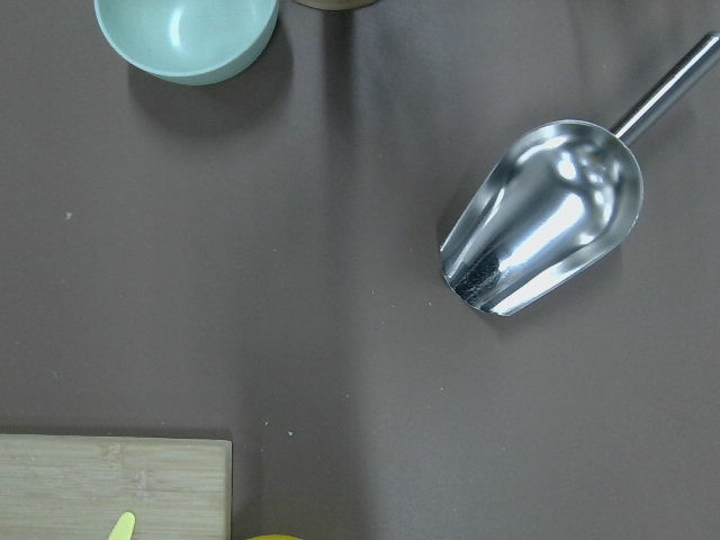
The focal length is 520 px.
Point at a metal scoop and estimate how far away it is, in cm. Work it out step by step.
Pixel: (558, 203)
Edges: (560, 122), (629, 229)
Size in pixels = √((629 − 560)² + (229 − 122)²) = 127 px
True size ≈ 8.7 cm
Distance = focal length × true size / size in pixels = 520 × 8.7 / 127 = 35.6 cm
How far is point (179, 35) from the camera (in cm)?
42.0
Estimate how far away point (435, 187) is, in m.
0.399
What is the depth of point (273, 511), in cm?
38.9
